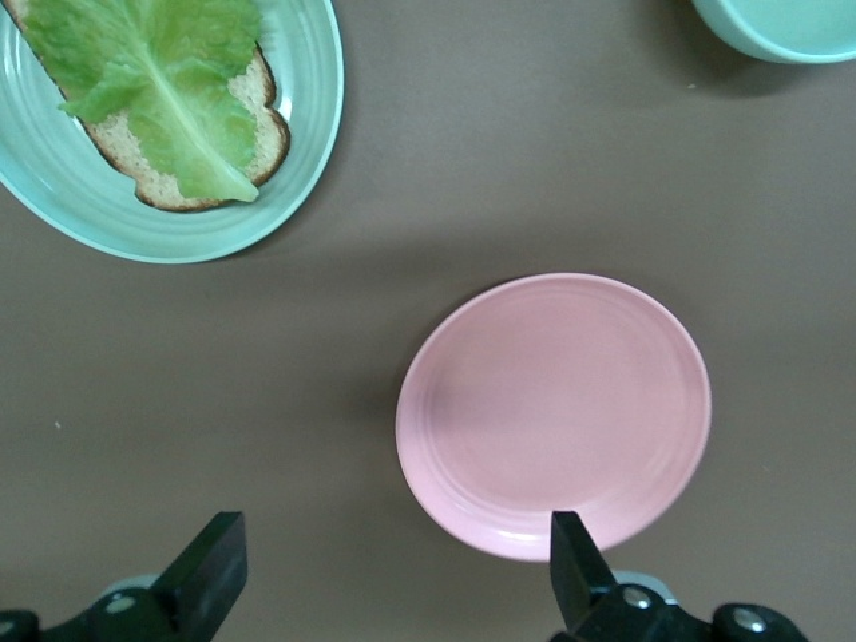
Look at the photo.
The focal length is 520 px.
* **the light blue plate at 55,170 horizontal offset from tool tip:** Left: 7.8 in
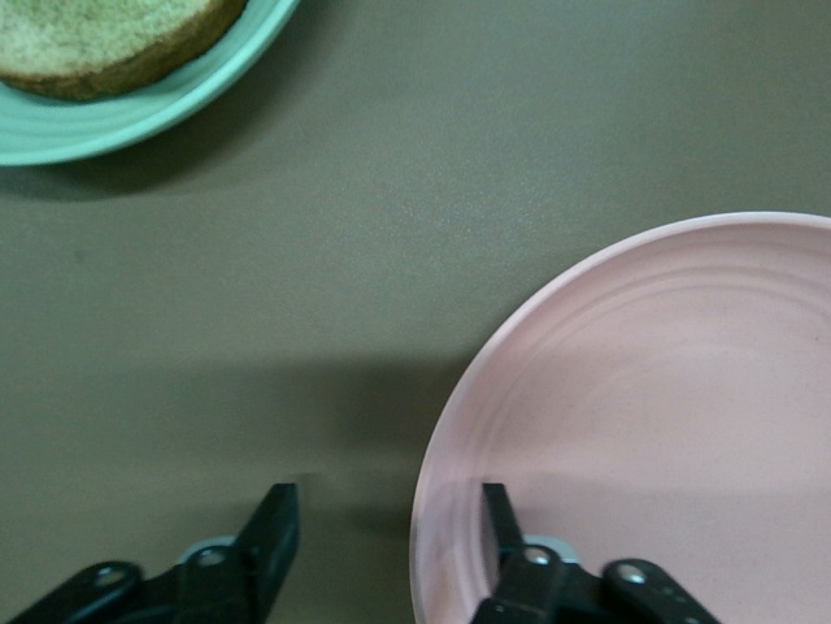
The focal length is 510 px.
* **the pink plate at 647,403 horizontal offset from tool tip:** Right: 3.3 in
